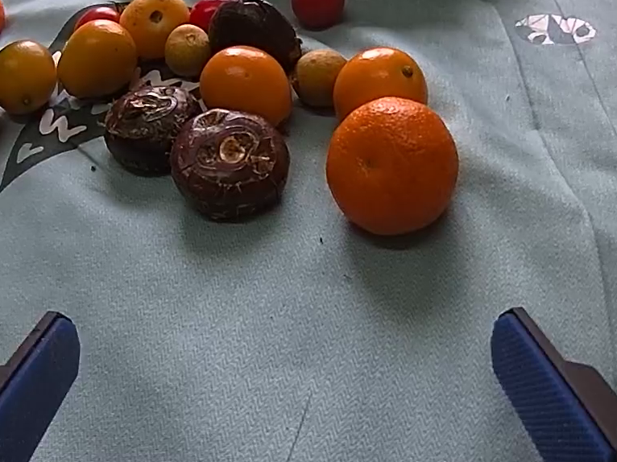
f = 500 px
### For the yellow fruit at (x=99, y=56) and the large orange at (x=390, y=158) to be equally far from the camera by moving only the yellow fruit at (x=99, y=56), should the yellow fruit at (x=99, y=56) go away from the camera or toward the camera?
toward the camera

### If a flash went off at the camera, which object would its light reach first, the large orange at (x=390, y=158) or the yellow fruit at (x=99, y=56)?
the large orange

### Which direction, as seen by the camera, would carry the smoother orange at (x=242, y=78) away from the large orange at (x=390, y=158) rather than toward it: right or left?
left

### If this photo were turned upside down, which would then appear lower in it: the smoother orange at (x=242, y=78) or the large orange at (x=390, y=158)?
the smoother orange

### If this picture were rotated 90 degrees clockwise, which of the yellow fruit at (x=99, y=56) or the large orange at (x=390, y=158) would be further left?
the large orange

### If the arm adds an item to the left end of the row formed by the smoother orange at (x=242, y=78) and the yellow fruit at (x=99, y=56), which one does it go next to, the smoother orange at (x=242, y=78) or the yellow fruit at (x=99, y=56)?
the yellow fruit

